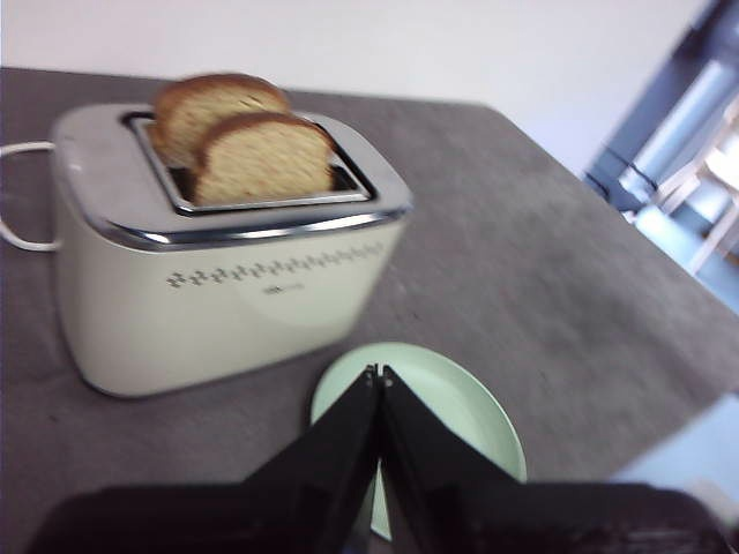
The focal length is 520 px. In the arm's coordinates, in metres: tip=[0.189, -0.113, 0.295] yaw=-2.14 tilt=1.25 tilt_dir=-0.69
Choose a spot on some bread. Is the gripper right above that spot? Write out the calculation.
Bread: at (263, 162)
Where the gripper would land: below the picture
Error right in the picture ~ -0.052 m
Error up in the picture ~ 0.245 m
Picture right, in the arm's axes = (cos(yaw), sin(yaw)) = (cos(-2.14), sin(-2.14)) = (-0.539, -0.842)
Picture up, in the arm's axes = (-sin(yaw), cos(yaw)) = (0.842, -0.539)
Move = error right * picture right + error up * picture up = -0.052 * (-0.539, -0.842) + 0.245 * (0.842, -0.539) = (0.234, -0.088) m
Target = tip + move = (0.189, -0.113) + (0.234, -0.088) = (0.423, -0.201) m
Distance to move = sqrt(0.234**2 + (-0.088)**2) = 0.250 m
Lined up (within 0.02 m)? 0.250 >= 0.02, so no
